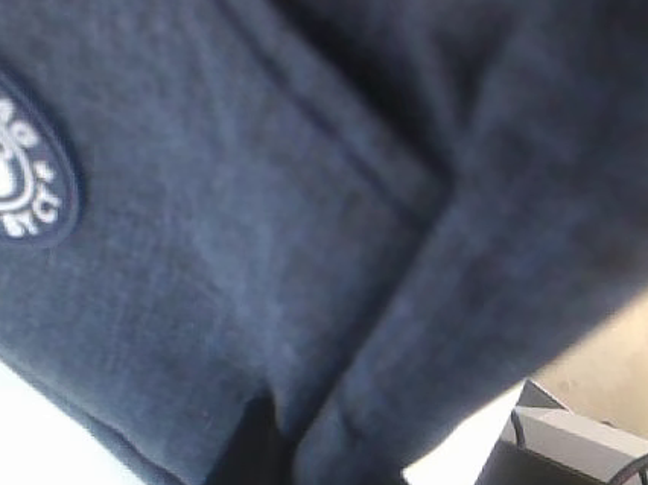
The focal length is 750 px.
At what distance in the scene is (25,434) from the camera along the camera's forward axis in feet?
0.488

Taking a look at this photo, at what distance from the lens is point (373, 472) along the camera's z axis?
0.093 m

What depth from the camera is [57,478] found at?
14.9cm

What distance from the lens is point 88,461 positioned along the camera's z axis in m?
0.152

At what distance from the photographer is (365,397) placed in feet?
0.338
